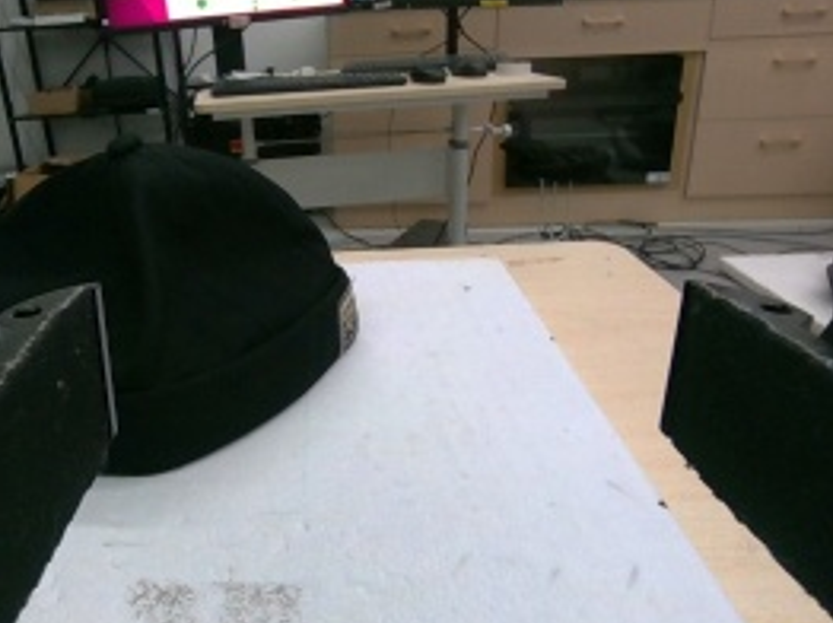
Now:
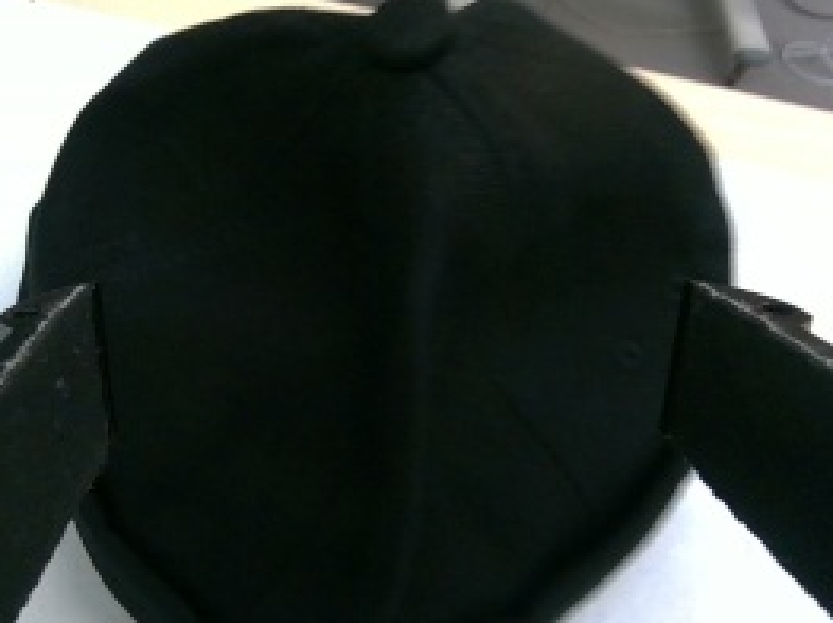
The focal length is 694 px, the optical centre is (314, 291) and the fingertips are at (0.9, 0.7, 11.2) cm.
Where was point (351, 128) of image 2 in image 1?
[107, 178]
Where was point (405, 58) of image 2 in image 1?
[123, 149]
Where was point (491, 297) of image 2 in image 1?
[187, 239]
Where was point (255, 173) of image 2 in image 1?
[72, 217]
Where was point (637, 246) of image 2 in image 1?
[260, 226]
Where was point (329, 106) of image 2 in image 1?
[98, 176]
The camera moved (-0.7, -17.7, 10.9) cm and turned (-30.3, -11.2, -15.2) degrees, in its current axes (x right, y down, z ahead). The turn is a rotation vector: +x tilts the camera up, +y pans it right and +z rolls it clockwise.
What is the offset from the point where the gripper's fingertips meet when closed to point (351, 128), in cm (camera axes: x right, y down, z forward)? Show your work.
In image 1: (107, 178)
Lens distortion: small
Corrected for the turn = (107, 178) rotated by (30.3, 11.2, 15.2) degrees = (315, -315)
Parallax in y = -315 - 128 = -443 px
Pixels from centre = -315 - 291 = -606 px
Depth = (focal length * move down - pixels from centre * move ahead) / parallax = (694 * (-17.7) - (-606) * 10.9) / (-443) = (-12283.8 - (-6605.4)) / (-443) = -5678.4 / (-443) = 12.8 cm
Right of the camera = (x - centre x) * depth / focal length = (351 - 314) * 12.8 / 694 = 0.7 cm
Down from the camera = (y - centre y) * depth / focal length = (128 - 291) * 12.8 / 694 = -3.0 cm
Offset = (right, down, depth) - fingertips = (0.7, -3.0, 12.8) - (0.9, 0.7, 11.2) = (-0.2, -3.7, 1.6) cm
Between the fingers? no
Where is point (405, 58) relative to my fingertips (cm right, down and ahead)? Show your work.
In image 1: (123, 149)
Lens distortion: small
Corrected for the turn = (123, 149) rotated by (30.3, 11.2, 15.2) degrees = (342, -359)
Parallax in y = -359 - 58 = -417 px
Pixels from centre = -359 - 291 = -650 px
Depth = (focal length * move down - pixels from centre * move ahead) / parallax = (694 * (-17.7) - (-650) * 10.9) / (-417) = (-12283.8 - (-7085)) / (-417) = -5198.8 / (-417) = 12.5 cm
Right of the camera = (x - centre x) * depth / focal length = (405 - 314) * 12.5 / 694 = 1.6 cm
Down from the camera = (y - centre y) * depth / focal length = (58 - 291) * 12.5 / 694 = -4.2 cm
Offset = (right, down, depth) - fingertips = (1.6, -4.2, 12.5) - (0.9, 0.7, 11.2) = (0.7, -4.9, 1.3) cm
Between the fingers? no
